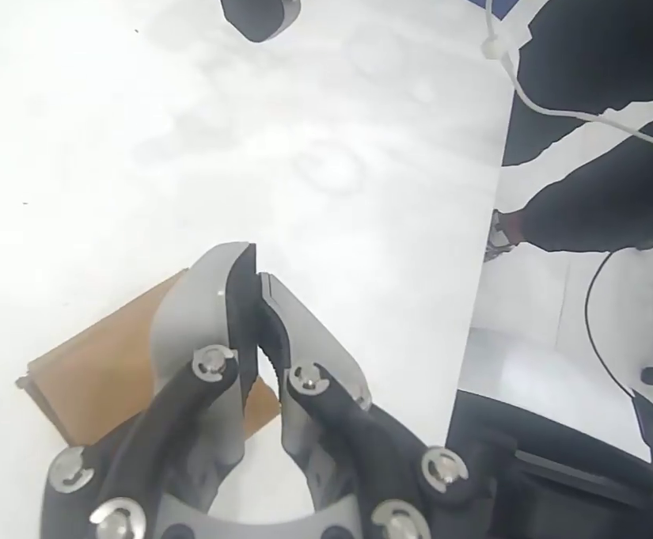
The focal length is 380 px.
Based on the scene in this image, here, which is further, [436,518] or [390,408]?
[390,408]

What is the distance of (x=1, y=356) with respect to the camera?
19.8cm

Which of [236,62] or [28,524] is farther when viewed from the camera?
[236,62]

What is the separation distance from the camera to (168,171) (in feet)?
0.879

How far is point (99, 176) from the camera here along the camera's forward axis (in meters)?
0.250

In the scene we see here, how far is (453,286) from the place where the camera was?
12.62 inches

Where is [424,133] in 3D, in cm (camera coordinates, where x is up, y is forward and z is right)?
(12.1, 35.8, 8.6)

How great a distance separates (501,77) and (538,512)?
698 mm

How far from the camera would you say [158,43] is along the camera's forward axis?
0.970 ft

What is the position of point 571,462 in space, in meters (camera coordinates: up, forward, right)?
(-0.343, 0.712, 0.435)

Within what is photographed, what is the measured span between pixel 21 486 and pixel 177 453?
206 millimetres

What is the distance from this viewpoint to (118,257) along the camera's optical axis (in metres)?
0.239

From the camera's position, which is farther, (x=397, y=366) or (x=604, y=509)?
(x=604, y=509)

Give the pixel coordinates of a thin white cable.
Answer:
(501, 49)

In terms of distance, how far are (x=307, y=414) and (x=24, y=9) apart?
387 millimetres

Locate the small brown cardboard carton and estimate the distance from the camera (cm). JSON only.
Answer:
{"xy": [111, 370], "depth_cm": 14.6}

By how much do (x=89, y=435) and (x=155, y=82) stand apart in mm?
266

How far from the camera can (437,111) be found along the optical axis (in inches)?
14.59

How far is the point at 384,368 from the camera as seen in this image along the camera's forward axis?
0.280 metres
